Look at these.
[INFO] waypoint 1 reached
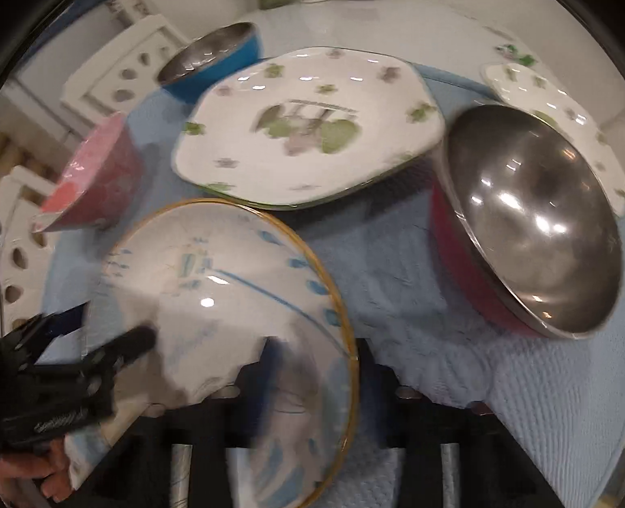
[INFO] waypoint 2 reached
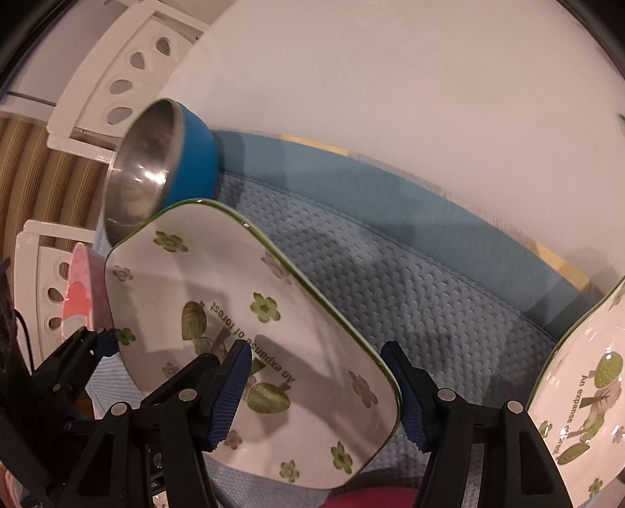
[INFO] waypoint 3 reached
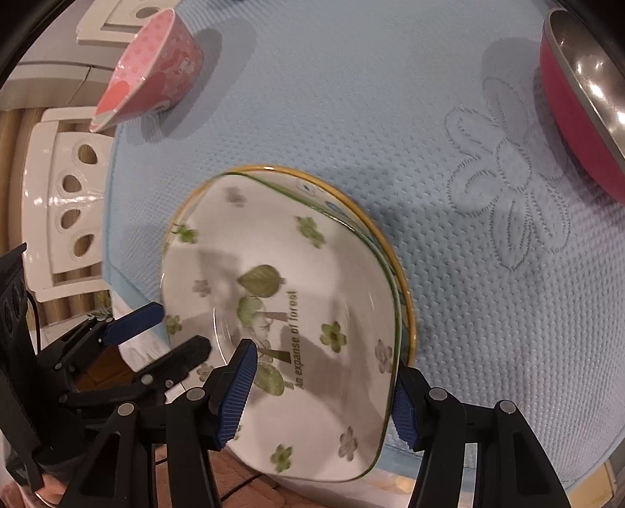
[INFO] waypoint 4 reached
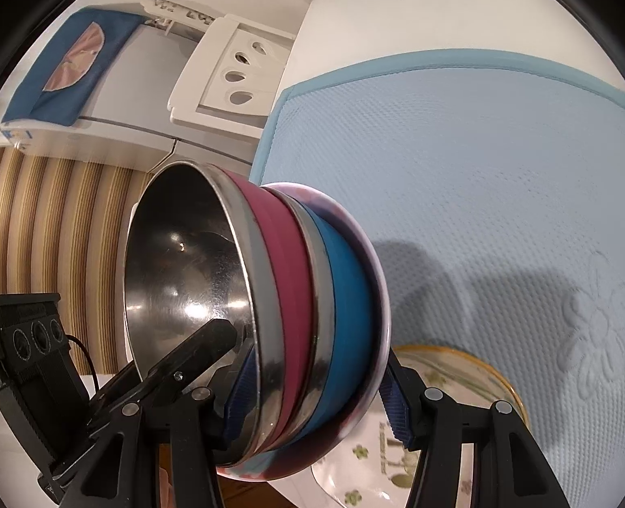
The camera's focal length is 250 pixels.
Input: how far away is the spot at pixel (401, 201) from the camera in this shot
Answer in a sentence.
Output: Judging by eye, the spot at pixel (401, 201) is 21.7 centimeters from the camera.
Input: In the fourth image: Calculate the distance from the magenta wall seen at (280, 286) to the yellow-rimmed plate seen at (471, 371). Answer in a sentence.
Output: Between the magenta wall seen at (280, 286) and the yellow-rimmed plate seen at (471, 371), the distance is 15.6 centimeters.
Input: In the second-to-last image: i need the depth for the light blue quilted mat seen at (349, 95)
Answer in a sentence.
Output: Along the camera's viewing axis, the light blue quilted mat seen at (349, 95) is 13.2 centimeters out.
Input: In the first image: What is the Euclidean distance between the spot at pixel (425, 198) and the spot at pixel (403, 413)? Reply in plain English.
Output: Straight-line distance, the spot at pixel (425, 198) to the spot at pixel (403, 413): 8.8 centimeters.
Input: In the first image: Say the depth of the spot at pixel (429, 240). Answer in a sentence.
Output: Seen from the camera, the spot at pixel (429, 240) lies at a depth of 9.6 centimeters.
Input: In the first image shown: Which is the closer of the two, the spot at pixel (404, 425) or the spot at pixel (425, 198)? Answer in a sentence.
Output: Out of the spot at pixel (404, 425) and the spot at pixel (425, 198), closest to the camera is the spot at pixel (404, 425).
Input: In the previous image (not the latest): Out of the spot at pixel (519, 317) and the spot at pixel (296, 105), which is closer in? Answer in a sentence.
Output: Of the spot at pixel (519, 317) and the spot at pixel (296, 105), the one in front from the camera's view is the spot at pixel (519, 317).
